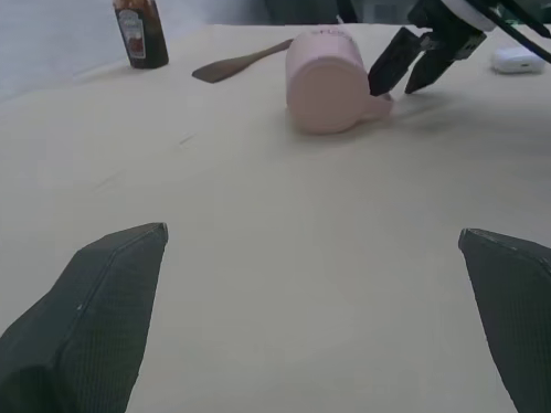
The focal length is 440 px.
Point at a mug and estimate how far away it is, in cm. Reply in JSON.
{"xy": [330, 97], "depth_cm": 39.6}
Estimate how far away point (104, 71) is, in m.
0.77
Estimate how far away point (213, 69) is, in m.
0.68
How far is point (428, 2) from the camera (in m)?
0.37
